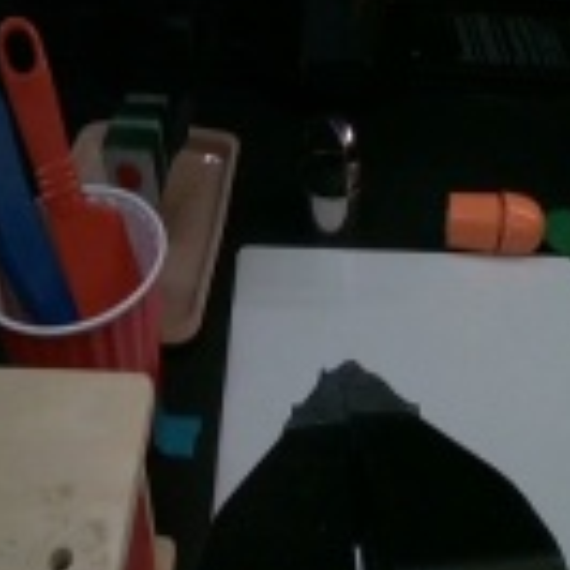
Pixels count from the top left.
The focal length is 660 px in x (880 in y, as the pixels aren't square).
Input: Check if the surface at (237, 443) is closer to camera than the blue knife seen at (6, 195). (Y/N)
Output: N
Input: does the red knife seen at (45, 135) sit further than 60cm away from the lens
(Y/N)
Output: N
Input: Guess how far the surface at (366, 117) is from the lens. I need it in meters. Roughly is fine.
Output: 0.65m
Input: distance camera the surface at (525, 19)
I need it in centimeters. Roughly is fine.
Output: 80cm
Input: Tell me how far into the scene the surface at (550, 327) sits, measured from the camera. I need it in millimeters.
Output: 471mm
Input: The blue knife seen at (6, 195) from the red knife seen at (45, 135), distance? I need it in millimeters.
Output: 39mm
